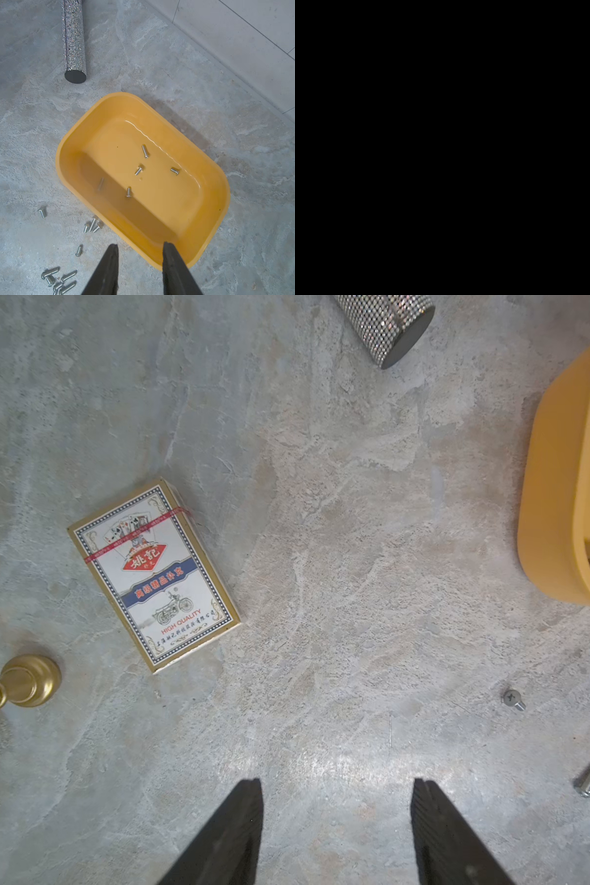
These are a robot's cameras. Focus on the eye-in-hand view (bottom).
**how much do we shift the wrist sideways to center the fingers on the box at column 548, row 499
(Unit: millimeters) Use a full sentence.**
I need to move sideways to line up with the box at column 548, row 499, and the move is 114 millimeters to the right.

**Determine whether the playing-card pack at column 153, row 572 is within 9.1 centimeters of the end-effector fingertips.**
Nope

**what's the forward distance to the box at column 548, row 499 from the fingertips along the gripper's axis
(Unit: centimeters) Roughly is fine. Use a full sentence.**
The approach-axis offset between the TCP and the box at column 548, row 499 is 12 centimeters.

